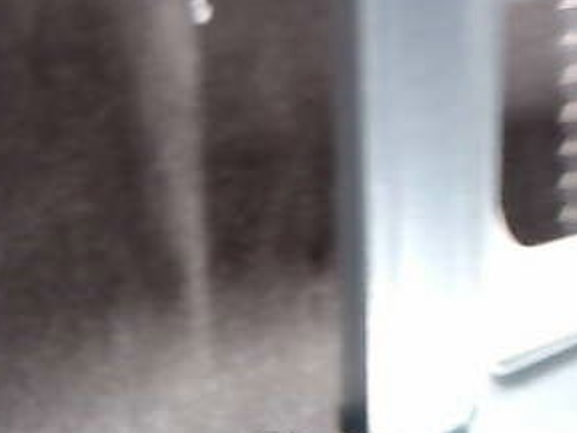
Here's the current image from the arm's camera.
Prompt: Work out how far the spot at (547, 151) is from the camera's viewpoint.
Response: 23.1 cm

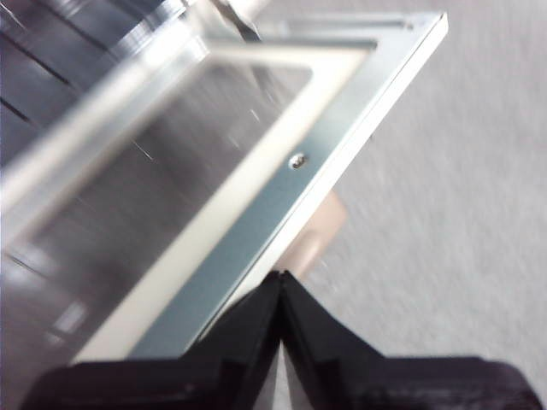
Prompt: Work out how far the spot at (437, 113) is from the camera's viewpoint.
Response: 30.9 cm

